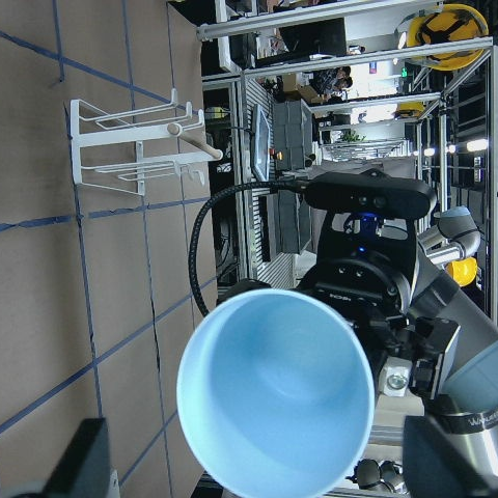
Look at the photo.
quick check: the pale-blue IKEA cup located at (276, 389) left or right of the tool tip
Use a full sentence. With the gripper as reference, the pale-blue IKEA cup located at (276, 389) sits to the right.
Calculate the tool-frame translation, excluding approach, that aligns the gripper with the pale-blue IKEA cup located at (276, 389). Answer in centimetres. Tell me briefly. Move the gripper 1.6 centimetres right and 2.2 centimetres down.
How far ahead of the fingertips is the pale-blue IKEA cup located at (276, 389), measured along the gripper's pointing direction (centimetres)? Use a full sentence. The gripper's remaining advance to be level with the pale-blue IKEA cup located at (276, 389) is 8.3 centimetres.
